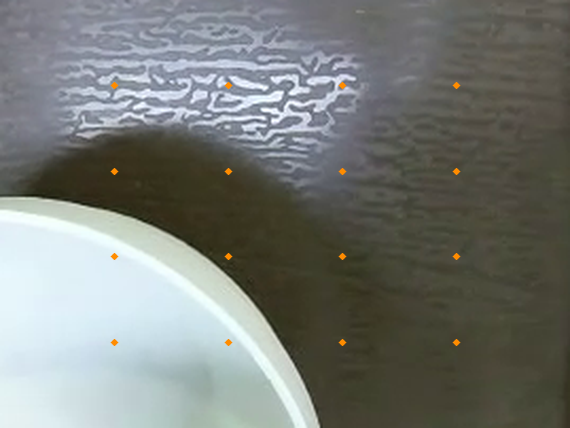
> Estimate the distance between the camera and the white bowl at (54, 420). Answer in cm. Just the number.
17.4
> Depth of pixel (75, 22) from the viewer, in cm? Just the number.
16.8
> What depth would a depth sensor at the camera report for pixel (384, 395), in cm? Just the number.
18.5
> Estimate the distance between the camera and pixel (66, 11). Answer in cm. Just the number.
16.8
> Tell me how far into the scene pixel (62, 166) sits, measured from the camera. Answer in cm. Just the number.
17.8
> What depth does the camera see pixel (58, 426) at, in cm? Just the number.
17.4
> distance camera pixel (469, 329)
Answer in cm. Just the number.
17.7
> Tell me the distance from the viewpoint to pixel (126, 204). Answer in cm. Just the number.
17.9
